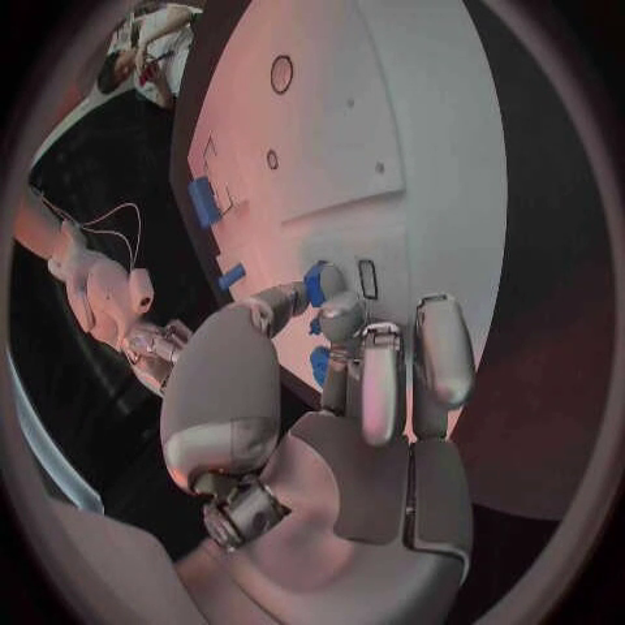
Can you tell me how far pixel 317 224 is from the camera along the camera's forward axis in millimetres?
127

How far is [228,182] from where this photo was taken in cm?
15.2

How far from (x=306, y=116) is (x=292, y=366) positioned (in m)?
0.320

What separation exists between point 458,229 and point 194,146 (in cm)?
35.2

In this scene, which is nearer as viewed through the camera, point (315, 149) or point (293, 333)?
point (315, 149)

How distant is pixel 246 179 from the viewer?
0.153 m

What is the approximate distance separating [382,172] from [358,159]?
1.4 centimetres

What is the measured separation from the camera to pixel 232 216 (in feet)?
0.704

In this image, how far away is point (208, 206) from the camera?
0.713 ft

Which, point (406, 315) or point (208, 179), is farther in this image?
point (208, 179)

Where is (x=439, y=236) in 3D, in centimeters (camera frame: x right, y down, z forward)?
(6.5, -3.2, 7.5)

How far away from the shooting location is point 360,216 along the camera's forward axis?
4.02 inches

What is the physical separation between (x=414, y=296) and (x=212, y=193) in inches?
11.08

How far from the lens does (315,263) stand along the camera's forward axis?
0.138m

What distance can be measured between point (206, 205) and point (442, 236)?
0.286 metres

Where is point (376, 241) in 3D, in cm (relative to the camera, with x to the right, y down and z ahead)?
(3.7, -3.3, 9.6)

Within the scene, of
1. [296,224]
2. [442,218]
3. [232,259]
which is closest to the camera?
[442,218]

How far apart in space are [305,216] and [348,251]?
0.044m

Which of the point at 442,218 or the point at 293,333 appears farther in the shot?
the point at 293,333

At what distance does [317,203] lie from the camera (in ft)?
0.361

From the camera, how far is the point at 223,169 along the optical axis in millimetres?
144

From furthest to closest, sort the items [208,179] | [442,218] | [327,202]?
[208,179] > [327,202] > [442,218]

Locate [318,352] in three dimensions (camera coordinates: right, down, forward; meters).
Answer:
(0.004, 0.039, 0.211)
